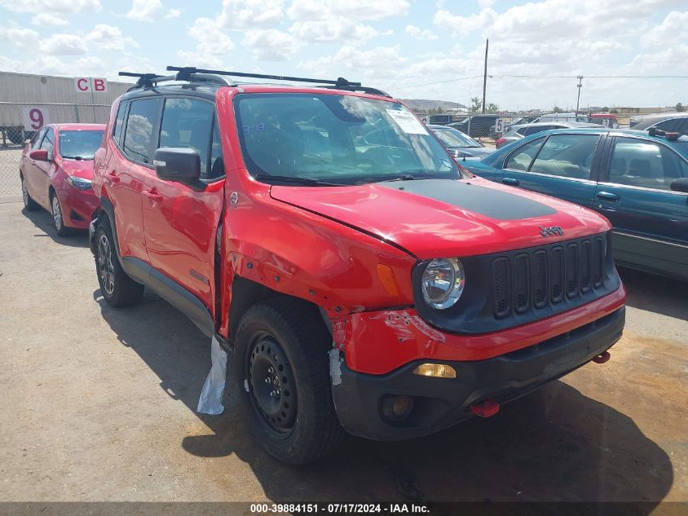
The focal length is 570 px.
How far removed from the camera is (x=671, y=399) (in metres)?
3.78

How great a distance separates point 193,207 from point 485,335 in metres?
2.00

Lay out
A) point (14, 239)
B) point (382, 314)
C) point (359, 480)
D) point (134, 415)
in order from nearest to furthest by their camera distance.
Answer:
1. point (382, 314)
2. point (359, 480)
3. point (134, 415)
4. point (14, 239)

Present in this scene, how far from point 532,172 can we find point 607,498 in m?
4.68

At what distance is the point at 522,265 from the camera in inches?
104

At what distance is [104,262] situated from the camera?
17.8 feet

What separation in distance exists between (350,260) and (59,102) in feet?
102

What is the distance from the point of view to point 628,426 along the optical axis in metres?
3.44

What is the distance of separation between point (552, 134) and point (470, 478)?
4.98m

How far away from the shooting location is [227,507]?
2734 millimetres

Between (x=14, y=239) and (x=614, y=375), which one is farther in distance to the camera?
(x=14, y=239)

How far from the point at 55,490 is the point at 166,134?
2.45m

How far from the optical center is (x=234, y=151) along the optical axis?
3.31 metres

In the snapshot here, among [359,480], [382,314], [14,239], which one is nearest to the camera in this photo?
[382,314]

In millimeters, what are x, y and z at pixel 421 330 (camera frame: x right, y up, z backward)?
(320, -302, -2381)

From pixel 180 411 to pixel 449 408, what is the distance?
193 centimetres

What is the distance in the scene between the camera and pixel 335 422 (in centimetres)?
274

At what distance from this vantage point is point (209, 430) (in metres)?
3.42

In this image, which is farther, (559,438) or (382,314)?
(559,438)

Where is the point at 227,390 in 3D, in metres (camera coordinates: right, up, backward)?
(-0.79, -0.90, -3.91)

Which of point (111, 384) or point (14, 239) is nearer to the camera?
point (111, 384)

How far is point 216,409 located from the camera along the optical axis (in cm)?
357

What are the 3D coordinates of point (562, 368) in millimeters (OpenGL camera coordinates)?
(1039, -525, -2731)
